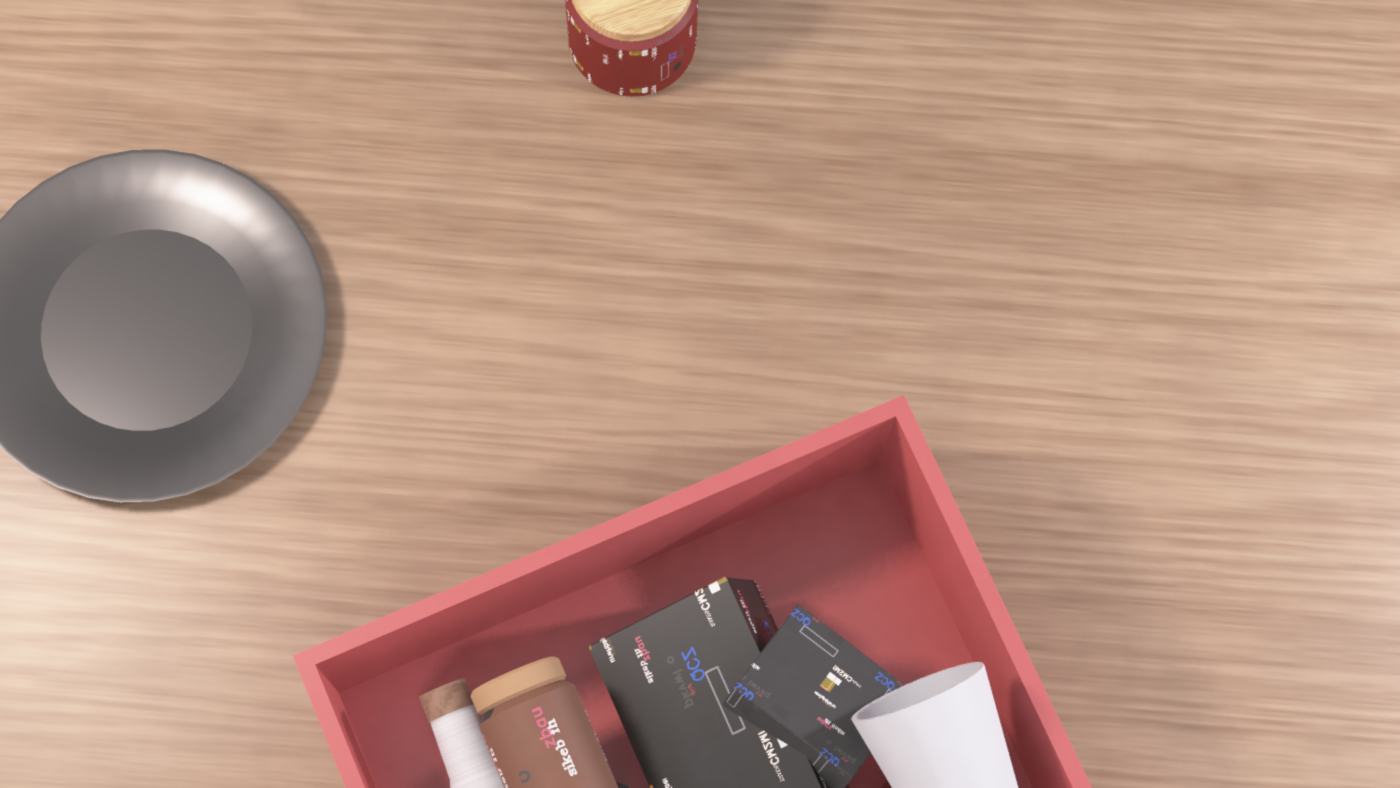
<question>What's the depth of the plate at (153, 325) in this frame?
(A) 1.63 meters
(B) 6.18 meters
(C) 12.02 meters
(D) 3.17 meters</question>
<answer>(A) 1.63 meters</answer>
<question>What is the depth value of the box at (812, 694)?
(A) 1.48 meters
(B) 0.52 meters
(C) 1.05 meters
(D) 0.74 meters</question>
<answer>(A) 1.48 meters</answer>
<question>how about the surface at (583, 663), is it farther than 3.6 meters from the camera
(A) Yes
(B) No</question>
<answer>(B) No</answer>
<question>how far is it the jar at (540, 730) to the box at (812, 694)
(A) 0.29 meters
(B) 0.17 meters</question>
<answer>(B) 0.17 meters</answer>
